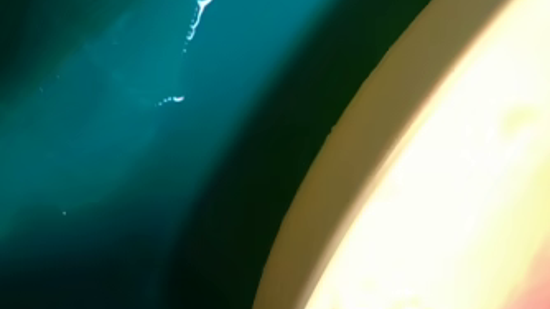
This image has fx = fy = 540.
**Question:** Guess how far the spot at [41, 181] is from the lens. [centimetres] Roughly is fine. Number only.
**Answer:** 6

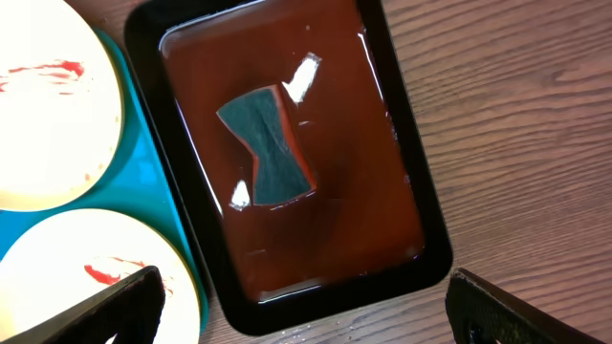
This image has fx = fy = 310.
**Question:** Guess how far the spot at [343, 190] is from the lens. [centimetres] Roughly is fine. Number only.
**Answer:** 27

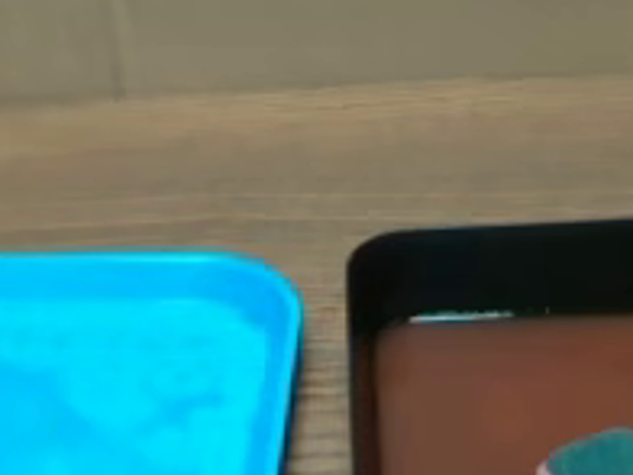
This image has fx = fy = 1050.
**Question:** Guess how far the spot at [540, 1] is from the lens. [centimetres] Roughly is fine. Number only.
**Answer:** 60

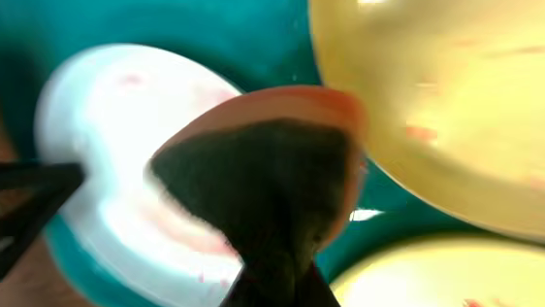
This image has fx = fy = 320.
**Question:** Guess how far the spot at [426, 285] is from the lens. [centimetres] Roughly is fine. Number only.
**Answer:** 17

